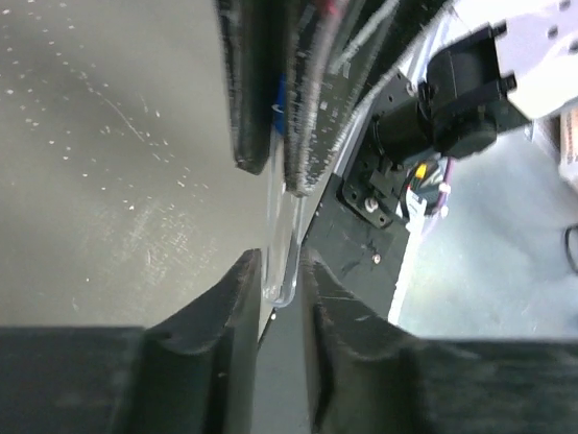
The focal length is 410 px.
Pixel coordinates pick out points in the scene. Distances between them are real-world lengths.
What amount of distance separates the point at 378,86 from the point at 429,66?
0.871 ft

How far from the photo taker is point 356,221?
0.396 meters

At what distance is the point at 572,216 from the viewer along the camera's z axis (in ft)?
2.278

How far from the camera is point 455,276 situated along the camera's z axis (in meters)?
0.471

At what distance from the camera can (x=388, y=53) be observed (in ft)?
0.388

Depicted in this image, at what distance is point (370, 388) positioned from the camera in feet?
0.135

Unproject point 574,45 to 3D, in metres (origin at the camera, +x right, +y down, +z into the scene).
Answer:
(0.190, -0.115, 0.272)

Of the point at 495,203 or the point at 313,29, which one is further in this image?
the point at 495,203

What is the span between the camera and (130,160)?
0.925 feet

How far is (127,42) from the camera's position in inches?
11.71

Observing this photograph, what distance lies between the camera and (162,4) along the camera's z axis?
0.321 metres

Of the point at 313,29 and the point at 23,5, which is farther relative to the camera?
the point at 23,5

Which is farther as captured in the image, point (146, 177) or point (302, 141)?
point (146, 177)

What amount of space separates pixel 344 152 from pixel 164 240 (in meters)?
0.205

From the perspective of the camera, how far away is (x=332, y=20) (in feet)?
0.276

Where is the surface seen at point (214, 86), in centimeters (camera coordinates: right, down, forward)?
(-6.2, -10.9, 33.6)

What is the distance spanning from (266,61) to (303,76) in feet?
0.053

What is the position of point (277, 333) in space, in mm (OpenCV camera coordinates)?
(-10, 91, 322)

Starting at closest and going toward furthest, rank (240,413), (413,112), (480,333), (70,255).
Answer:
(240,413)
(70,255)
(413,112)
(480,333)

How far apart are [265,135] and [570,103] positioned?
0.293 metres

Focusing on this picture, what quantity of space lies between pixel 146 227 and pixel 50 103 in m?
0.102

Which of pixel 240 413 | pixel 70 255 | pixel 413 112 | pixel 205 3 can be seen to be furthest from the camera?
pixel 413 112
